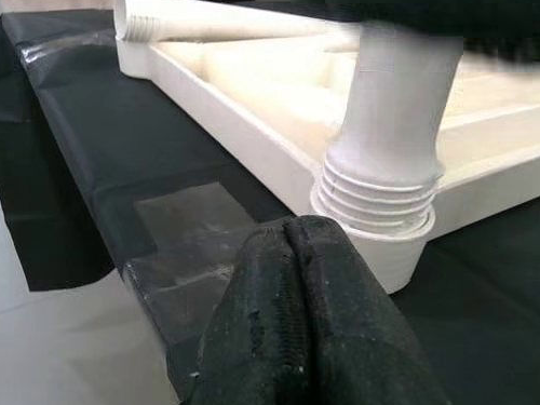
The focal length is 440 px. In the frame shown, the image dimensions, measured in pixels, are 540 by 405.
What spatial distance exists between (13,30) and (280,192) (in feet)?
1.550

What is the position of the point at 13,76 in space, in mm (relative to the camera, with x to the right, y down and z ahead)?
(-371, -183, 614)

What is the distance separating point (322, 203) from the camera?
191 mm

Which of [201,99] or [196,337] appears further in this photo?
[201,99]

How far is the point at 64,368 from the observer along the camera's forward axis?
2.839 feet

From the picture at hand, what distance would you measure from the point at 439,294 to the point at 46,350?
91.9cm

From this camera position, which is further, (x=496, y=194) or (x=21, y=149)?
(x=21, y=149)

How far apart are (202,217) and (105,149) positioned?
4.11 inches

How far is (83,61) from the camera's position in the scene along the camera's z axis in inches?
17.02

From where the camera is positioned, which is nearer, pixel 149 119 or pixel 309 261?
pixel 309 261

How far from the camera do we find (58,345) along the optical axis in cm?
91.1

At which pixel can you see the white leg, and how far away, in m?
(397, 108), 0.156 m

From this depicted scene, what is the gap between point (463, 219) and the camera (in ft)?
0.787

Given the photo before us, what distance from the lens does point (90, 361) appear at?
2.902 feet

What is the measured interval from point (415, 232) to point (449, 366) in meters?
0.054

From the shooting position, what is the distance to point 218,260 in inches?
8.37

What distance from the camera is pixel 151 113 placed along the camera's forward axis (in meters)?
0.347

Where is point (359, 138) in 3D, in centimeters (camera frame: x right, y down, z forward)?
(3.5, -2.5, 17.1)
